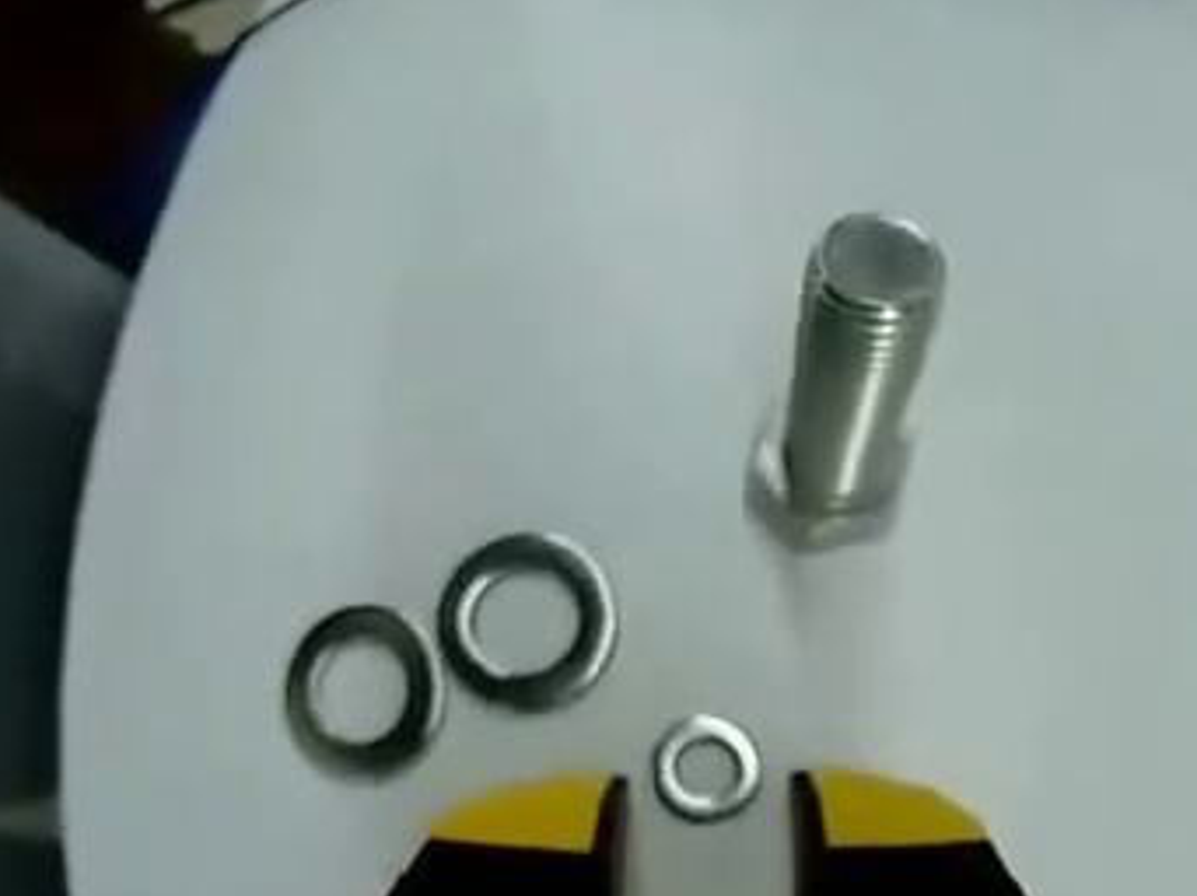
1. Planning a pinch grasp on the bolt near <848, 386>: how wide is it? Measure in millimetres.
About 18 millimetres.
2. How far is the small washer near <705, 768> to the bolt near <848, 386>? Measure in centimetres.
About 7 centimetres.
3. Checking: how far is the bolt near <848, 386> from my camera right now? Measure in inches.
About 4 inches.
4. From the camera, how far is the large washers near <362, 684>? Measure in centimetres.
About 14 centimetres.
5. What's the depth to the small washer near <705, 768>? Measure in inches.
About 5 inches.
